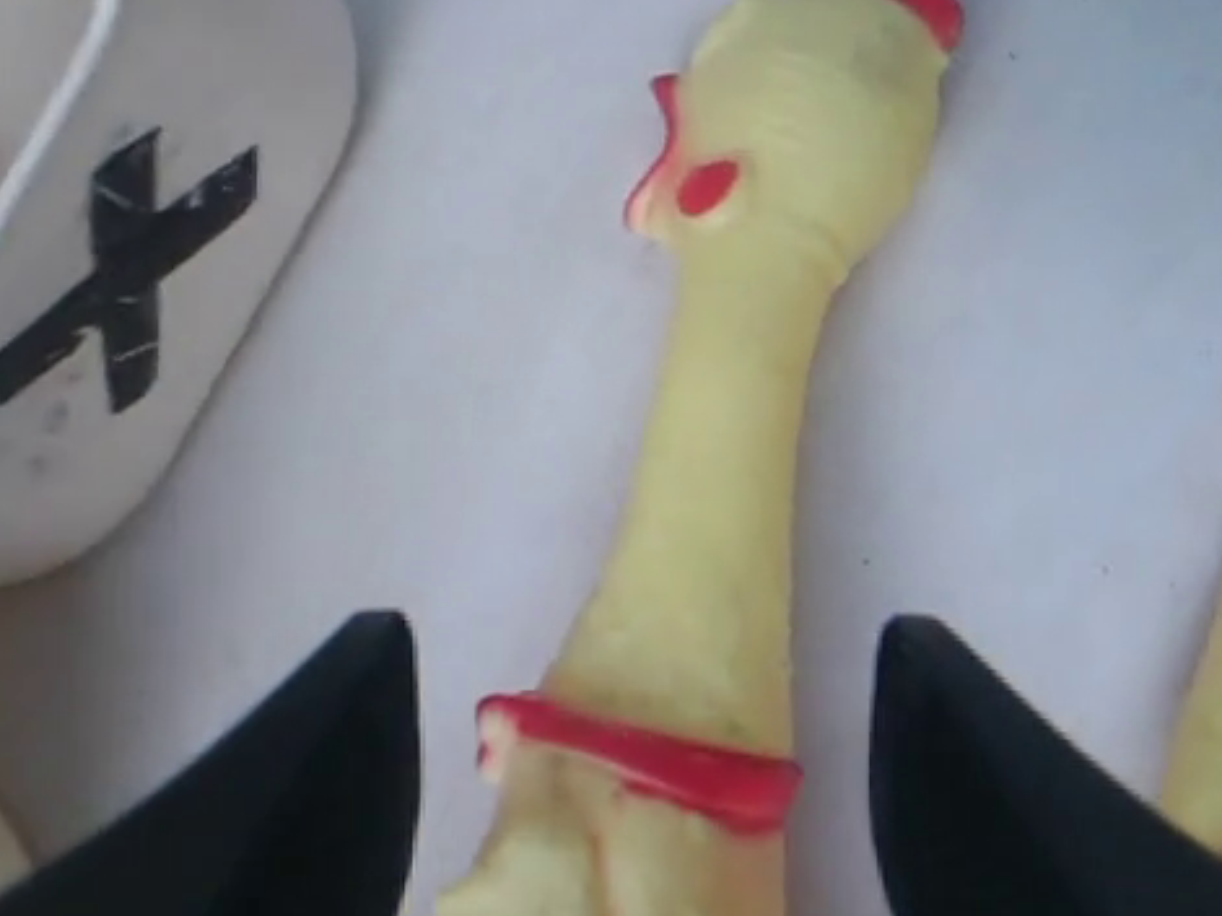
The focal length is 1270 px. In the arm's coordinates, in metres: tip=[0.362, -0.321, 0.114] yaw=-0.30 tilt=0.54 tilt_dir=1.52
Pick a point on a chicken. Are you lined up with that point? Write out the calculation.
Chicken: at (613, 914)
Where the gripper would land: (715, 654)
Error right in the image ≈ -0.012 m
Error up in the image ≈ -0.032 m
Image right, in the arm's axes = (cos(yaw), sin(yaw)) = (cos(-0.30), sin(-0.30)) = (0.955, -0.296)
Image up, in the arm's axes = (-sin(yaw), cos(yaw)) = (0.296, 0.955)
Move = error right · image right + error up · image up = -0.012 · (0.955, -0.296) + (-0.032) · (0.296, 0.955) = (-0.021, -0.027) m
Goal = tip + move = (0.362, -0.321) + (-0.021, -0.027) = (0.341, -0.348) m
Length of the move = √((-0.021)² + (-0.027)²) = 0.034 m
Lined up (within 0.02 m)? 0.034 ≥ 0.02, so no
